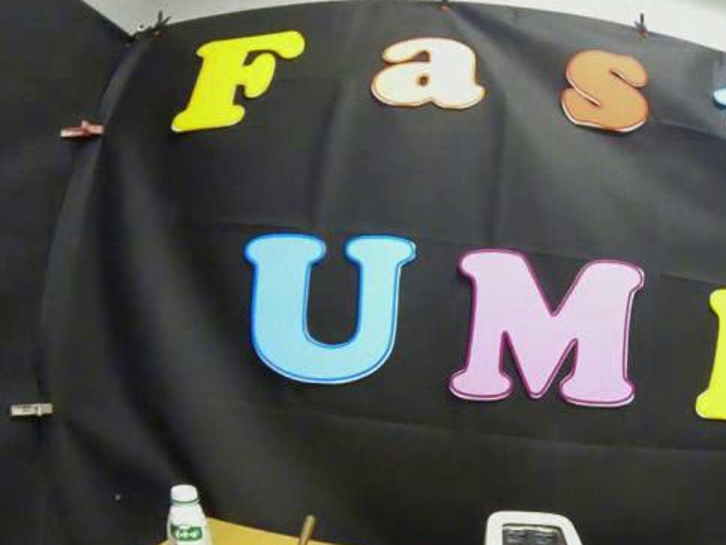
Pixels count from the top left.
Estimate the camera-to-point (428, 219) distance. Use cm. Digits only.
93.2
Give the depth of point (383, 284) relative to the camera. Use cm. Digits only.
92.0
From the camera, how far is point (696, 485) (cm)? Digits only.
71.6
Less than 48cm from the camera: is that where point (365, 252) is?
no
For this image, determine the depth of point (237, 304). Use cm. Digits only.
95.9
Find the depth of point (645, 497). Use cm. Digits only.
73.0
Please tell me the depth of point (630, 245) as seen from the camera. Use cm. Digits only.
85.6
